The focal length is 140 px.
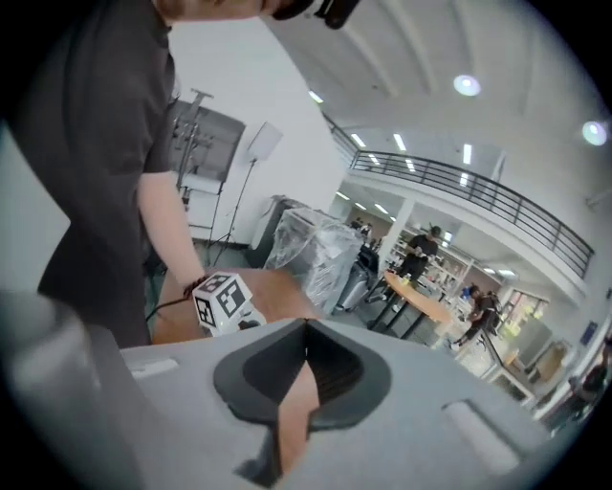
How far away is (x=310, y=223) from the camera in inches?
37.98

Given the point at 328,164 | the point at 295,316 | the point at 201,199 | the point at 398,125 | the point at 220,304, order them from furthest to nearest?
the point at 398,125
the point at 328,164
the point at 201,199
the point at 295,316
the point at 220,304

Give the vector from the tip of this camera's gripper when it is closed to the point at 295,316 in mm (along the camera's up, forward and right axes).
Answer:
(-225, 426, -42)

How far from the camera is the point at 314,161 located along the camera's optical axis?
7.249ft

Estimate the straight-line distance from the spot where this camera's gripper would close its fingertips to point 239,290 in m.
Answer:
0.186

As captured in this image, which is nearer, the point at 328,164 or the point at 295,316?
the point at 295,316

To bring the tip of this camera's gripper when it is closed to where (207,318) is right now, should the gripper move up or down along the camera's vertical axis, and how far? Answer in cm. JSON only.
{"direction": "down", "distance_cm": 7.4}

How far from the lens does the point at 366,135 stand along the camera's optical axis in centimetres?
394.3

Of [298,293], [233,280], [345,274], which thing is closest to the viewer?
[233,280]

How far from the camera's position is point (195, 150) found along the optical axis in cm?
110.5

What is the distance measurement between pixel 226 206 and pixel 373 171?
12.918 feet

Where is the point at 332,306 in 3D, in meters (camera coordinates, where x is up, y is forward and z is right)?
(-0.628, 1.405, 0.253)

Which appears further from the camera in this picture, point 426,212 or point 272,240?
point 426,212

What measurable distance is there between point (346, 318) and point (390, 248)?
2605mm

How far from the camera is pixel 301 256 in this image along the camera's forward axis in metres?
1.023

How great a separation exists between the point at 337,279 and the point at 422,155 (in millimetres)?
4534

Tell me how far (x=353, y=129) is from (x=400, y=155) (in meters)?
1.996

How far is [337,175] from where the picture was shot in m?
2.657

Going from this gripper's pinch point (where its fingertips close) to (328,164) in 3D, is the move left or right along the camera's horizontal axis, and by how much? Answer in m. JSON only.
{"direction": "right", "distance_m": 0.388}

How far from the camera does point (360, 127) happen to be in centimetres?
399.1

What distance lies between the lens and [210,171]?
1311 mm

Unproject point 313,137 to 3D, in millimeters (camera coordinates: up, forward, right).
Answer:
(1725, 1994, 90)

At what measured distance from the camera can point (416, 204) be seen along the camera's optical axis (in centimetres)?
321.5

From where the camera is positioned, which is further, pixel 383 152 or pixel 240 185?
pixel 383 152

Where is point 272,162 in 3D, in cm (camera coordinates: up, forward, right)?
(115.3, 181.3, -49.1)

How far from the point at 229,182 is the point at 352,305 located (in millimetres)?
2210

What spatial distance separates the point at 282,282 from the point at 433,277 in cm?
374.1
